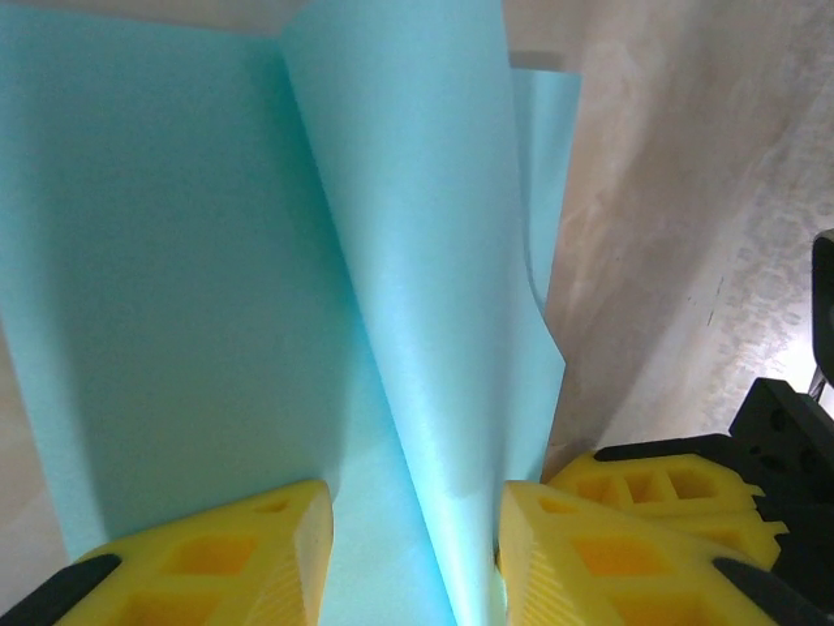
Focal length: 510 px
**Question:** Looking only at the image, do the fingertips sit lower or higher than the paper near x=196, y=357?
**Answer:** lower

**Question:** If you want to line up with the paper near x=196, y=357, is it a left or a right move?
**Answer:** left

